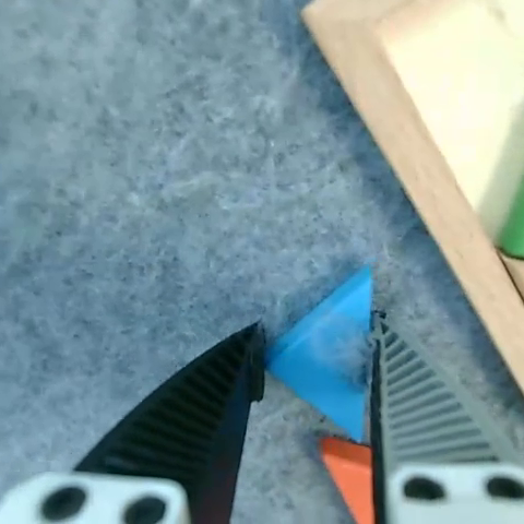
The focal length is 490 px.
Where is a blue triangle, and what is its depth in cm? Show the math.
Position in the image: (310, 359)
Edge pixels: (271, 348), (359, 353)
Apparent size = sqrt((359 - 271)^2 + (353 - 348)^2) = 88 px
Real size ≈ 2.1 cm
Distance = focal length * real size / apparent size = 490 * 2.1 / 88 = 11.7 cm
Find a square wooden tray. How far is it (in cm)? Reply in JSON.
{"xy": [362, 38], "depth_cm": 8.6}
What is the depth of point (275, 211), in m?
0.108
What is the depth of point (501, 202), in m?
0.104
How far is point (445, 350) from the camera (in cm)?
12.3
